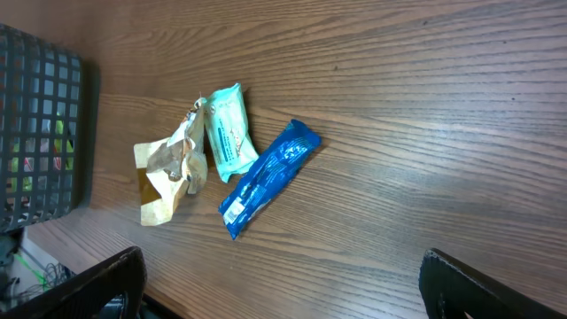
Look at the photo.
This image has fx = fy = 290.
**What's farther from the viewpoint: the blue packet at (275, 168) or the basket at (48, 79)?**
the basket

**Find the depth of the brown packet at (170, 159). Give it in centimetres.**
40.8 centimetres

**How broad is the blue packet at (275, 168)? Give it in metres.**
0.047 metres

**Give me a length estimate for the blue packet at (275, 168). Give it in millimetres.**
173 millimetres

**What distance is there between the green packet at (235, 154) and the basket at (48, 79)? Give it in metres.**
0.422 metres

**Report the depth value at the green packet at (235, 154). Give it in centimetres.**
40.2 centimetres

